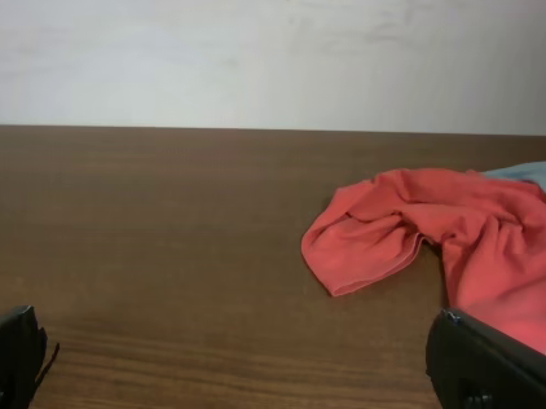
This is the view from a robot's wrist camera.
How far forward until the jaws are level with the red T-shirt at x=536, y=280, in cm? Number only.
17.8
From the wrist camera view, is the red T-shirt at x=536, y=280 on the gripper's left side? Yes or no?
No.
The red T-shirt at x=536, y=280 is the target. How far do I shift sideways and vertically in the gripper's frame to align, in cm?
22.2 to the right, then 12.7 down
